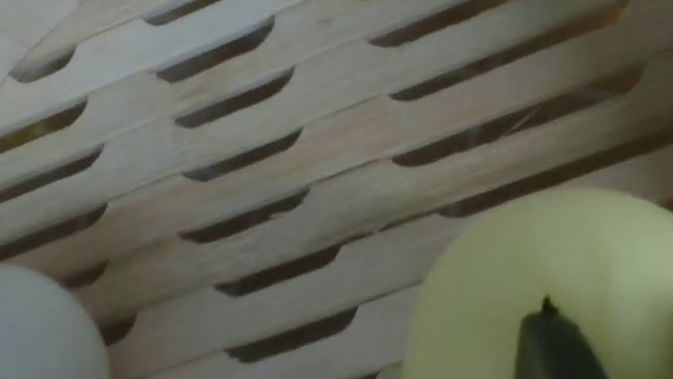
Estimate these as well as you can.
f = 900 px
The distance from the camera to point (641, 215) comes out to 14 centimetres.
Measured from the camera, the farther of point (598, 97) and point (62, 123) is point (62, 123).
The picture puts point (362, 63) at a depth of 19 centimetres.
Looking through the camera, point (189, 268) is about 19 centimetres away.
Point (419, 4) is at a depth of 19 centimetres.
